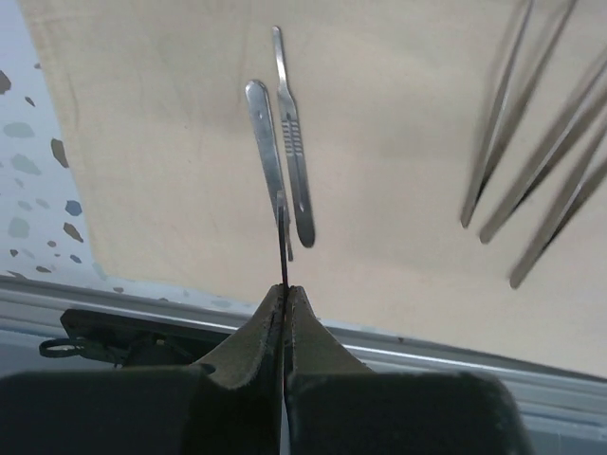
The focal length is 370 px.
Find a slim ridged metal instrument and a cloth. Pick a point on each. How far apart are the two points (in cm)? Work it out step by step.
Slim ridged metal instrument: pixel (289, 120), depth: about 20.3 cm
Cloth: pixel (395, 78), depth: about 18.2 cm
Offset across the image: about 5.5 cm
Depth offset = 20.3 - 18.2 = 2.1 cm
Total distance = sqrt(offset across the image^2 + depth offset^2) = sqrt(5.5^2 + 2.1^2) = 5.9 cm
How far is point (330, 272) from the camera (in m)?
0.270
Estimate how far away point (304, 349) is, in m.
0.085
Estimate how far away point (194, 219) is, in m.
0.256
